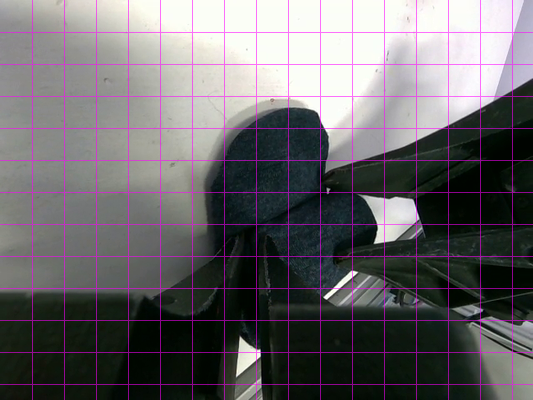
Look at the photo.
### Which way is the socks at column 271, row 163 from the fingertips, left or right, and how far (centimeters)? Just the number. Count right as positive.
0.9

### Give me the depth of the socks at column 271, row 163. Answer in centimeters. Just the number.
14.5

